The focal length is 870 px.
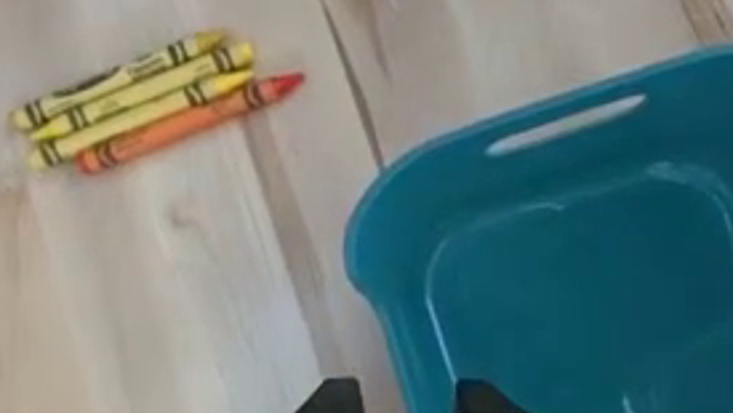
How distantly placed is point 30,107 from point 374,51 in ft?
0.439

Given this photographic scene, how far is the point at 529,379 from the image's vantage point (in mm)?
301

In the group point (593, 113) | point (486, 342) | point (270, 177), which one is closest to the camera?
point (593, 113)

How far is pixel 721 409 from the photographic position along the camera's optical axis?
292 millimetres

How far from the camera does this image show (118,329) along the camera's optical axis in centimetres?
32.4

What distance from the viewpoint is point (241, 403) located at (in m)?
0.315

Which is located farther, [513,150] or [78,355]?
[78,355]

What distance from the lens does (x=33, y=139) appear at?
0.333m

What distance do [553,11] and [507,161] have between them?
0.271 feet

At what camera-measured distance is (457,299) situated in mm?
306

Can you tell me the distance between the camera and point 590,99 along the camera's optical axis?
240 mm

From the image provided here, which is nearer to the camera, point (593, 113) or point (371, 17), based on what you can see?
point (593, 113)

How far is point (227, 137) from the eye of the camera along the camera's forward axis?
1.083ft

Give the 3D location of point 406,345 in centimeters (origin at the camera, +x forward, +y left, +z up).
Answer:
(27.7, -1.3, -4.5)

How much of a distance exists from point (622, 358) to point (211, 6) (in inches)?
7.86

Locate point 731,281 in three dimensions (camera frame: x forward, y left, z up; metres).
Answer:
(0.297, -0.124, -0.026)

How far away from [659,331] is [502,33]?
12.0cm
